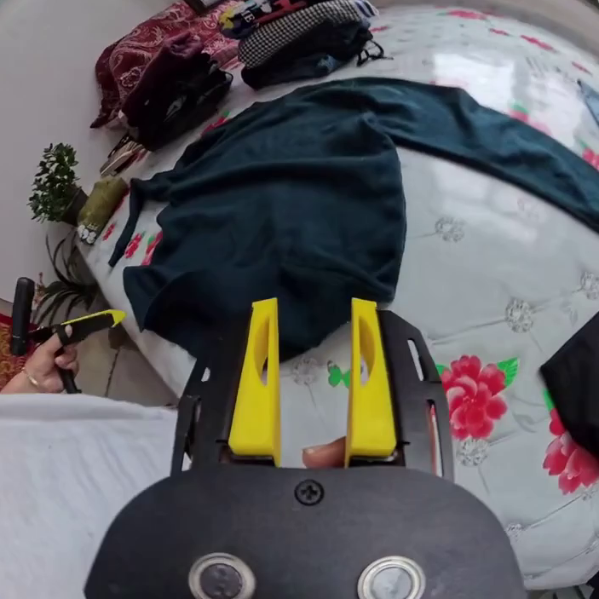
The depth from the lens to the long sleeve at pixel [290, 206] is 41.6 cm.
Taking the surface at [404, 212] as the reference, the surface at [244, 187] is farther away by 16.3 cm.
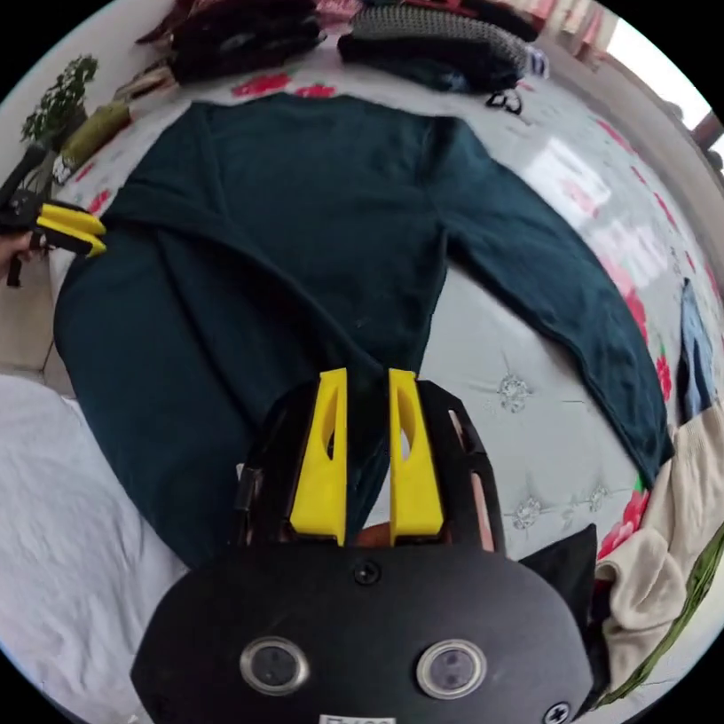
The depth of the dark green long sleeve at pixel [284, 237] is 24.9 cm.
